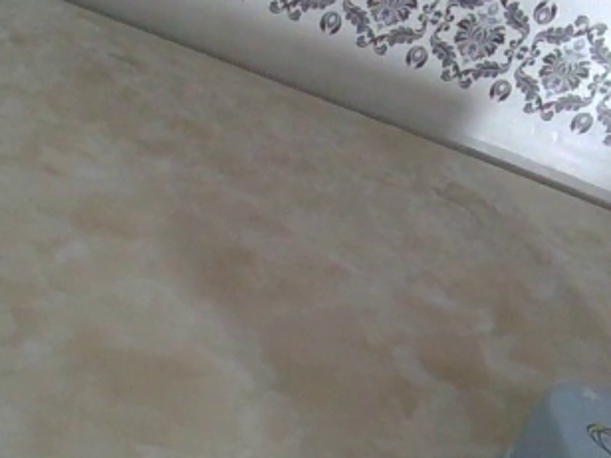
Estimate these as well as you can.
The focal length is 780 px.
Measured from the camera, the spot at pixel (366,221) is 43 cm away.
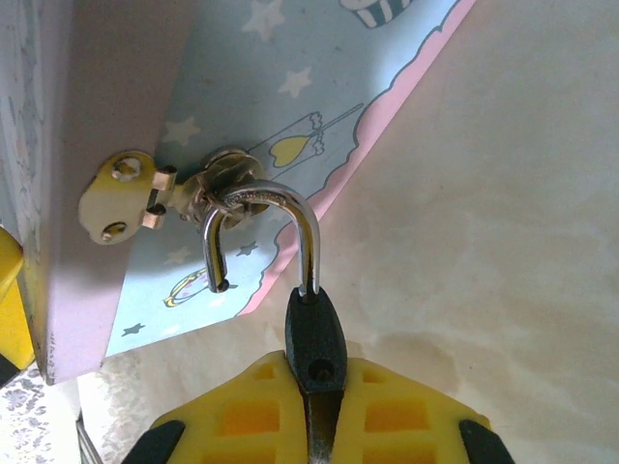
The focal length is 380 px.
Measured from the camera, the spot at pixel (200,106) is 6 cm away.
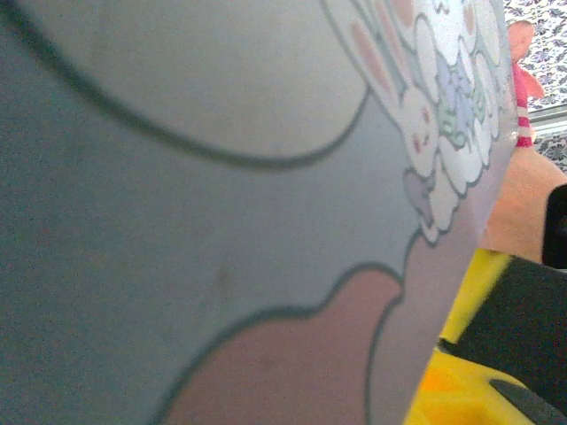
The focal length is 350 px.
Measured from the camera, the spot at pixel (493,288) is 10 cm away.
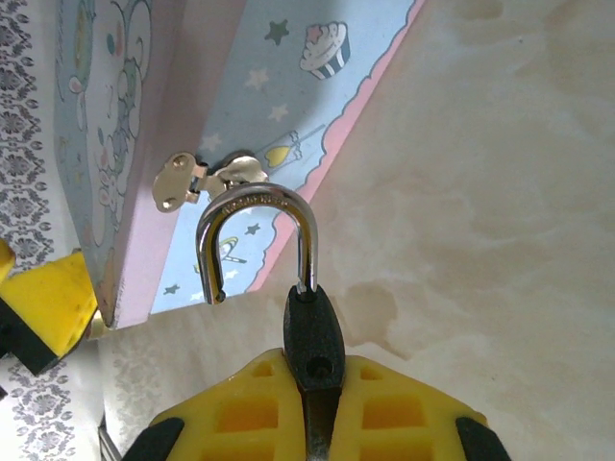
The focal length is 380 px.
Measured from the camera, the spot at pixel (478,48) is 11 cm away.
